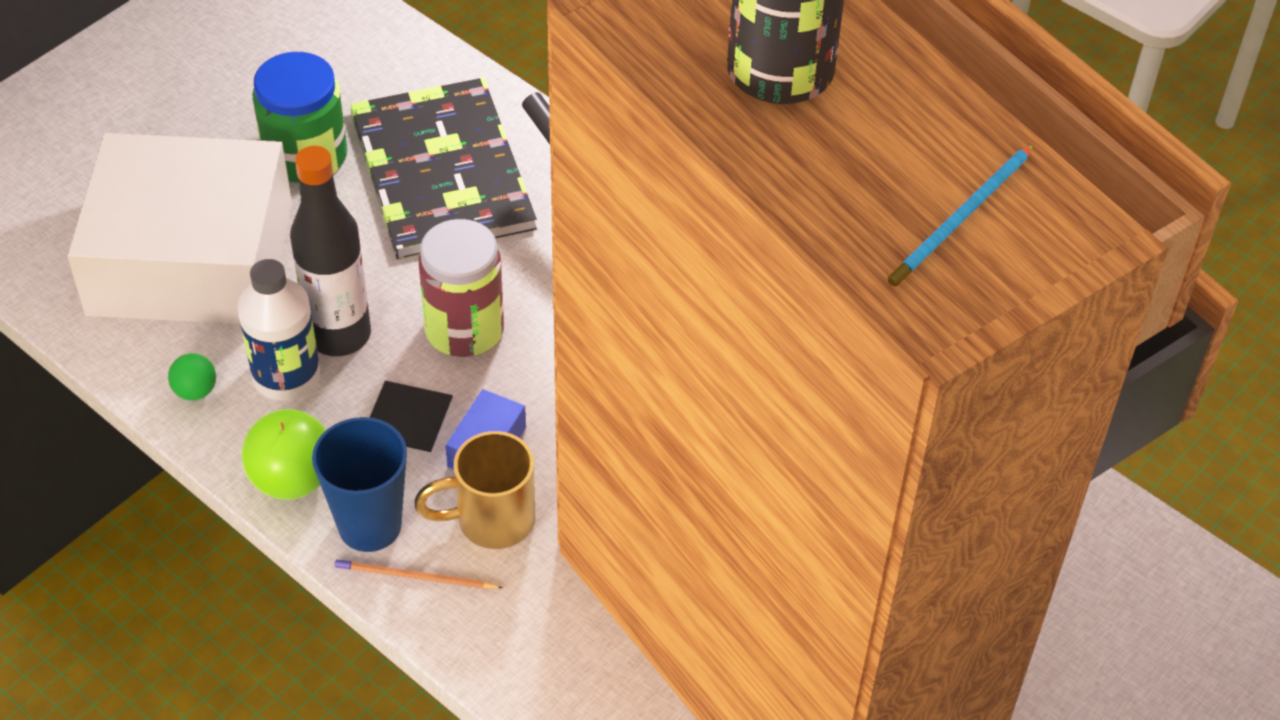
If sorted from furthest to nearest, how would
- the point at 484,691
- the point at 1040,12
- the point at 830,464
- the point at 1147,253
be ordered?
1. the point at 1040,12
2. the point at 484,691
3. the point at 830,464
4. the point at 1147,253

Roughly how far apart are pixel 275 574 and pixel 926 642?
142.7cm

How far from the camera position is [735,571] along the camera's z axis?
145.6 centimetres

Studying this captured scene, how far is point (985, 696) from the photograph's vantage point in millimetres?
1524

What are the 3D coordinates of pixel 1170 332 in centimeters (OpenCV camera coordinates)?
(36.5, -1.9, 141.5)

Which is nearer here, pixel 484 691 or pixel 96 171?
pixel 484 691

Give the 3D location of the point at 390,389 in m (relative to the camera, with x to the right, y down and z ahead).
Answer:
(-0.227, 0.027, 1.871)

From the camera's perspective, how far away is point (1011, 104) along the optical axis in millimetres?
1343

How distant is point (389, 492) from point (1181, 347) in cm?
66.2

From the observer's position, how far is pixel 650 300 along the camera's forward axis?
4.466 ft

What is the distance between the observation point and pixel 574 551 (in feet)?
5.688

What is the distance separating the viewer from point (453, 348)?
6.179 ft

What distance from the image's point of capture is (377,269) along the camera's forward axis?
1.963 meters

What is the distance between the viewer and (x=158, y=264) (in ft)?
6.087

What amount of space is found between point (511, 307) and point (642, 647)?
0.391 metres

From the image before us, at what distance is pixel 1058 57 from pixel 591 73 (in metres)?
0.294

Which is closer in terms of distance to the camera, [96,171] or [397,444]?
[397,444]
